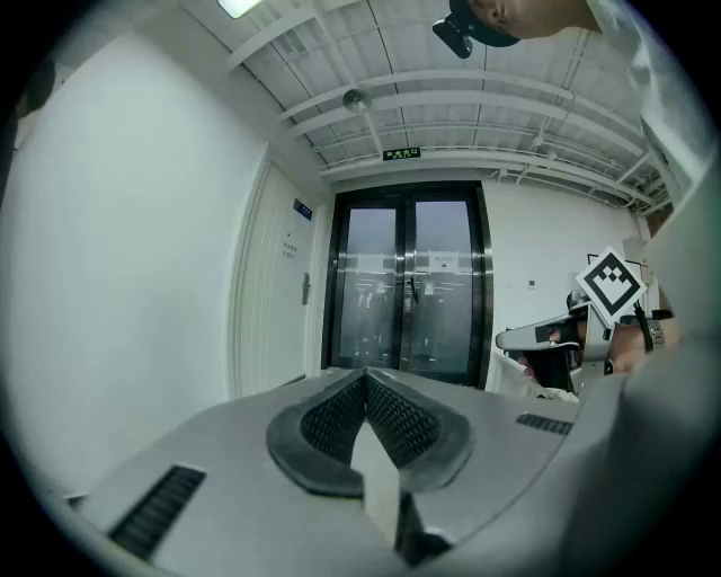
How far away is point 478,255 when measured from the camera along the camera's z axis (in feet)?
5.396

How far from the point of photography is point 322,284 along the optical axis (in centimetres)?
200.9

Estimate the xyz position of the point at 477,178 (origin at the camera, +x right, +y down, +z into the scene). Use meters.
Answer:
(1.394, -1.297, 1.596)

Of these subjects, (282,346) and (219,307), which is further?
(282,346)

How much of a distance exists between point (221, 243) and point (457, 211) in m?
2.296

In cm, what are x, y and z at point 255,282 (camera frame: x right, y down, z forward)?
(-80.4, -3.6, 118.3)

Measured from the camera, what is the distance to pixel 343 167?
5.644ft

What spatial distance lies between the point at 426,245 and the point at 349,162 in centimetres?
130.8

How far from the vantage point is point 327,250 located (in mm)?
2075

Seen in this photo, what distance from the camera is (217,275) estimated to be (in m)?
0.869

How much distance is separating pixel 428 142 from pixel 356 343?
95.50 inches

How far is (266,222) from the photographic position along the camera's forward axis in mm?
1233

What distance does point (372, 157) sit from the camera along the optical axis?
1.627 metres

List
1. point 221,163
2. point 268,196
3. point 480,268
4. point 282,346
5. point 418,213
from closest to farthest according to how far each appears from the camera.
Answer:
point 221,163 → point 268,196 → point 282,346 → point 480,268 → point 418,213

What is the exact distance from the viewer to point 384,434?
78 mm

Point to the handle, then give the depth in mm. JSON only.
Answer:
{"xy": [305, 290], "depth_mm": 1764}

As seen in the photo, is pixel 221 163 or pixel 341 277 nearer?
pixel 221 163

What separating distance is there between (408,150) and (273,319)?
1.880 m
